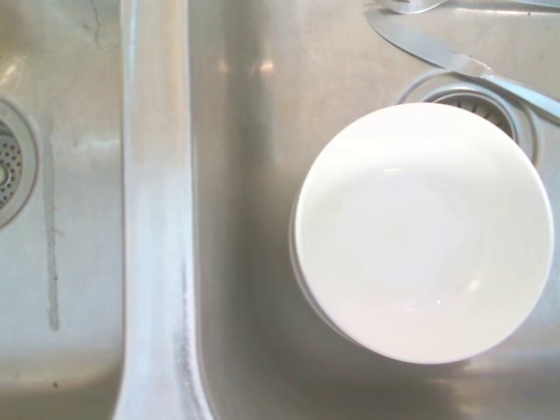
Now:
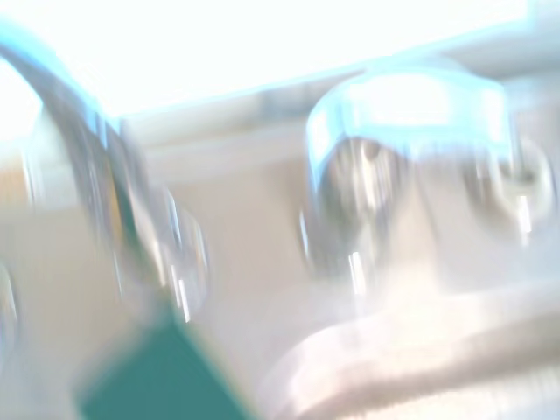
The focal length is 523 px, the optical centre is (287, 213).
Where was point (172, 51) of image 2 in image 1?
out of view
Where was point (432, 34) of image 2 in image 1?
out of view
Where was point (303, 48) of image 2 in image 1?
out of view
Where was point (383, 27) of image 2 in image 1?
out of view
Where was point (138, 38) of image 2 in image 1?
out of view
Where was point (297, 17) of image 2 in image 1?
out of view
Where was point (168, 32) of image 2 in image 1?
out of view
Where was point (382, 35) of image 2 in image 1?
out of view
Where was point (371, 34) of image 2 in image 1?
out of view
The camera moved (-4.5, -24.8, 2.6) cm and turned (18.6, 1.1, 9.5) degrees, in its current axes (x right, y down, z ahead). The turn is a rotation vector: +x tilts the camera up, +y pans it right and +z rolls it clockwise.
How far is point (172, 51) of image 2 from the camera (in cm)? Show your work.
In image 1: out of view, so can't triangulate
Depth ≈ 39.2 cm
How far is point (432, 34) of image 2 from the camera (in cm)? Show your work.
In image 1: out of view, so can't triangulate
Depth ≈ 43.0 cm
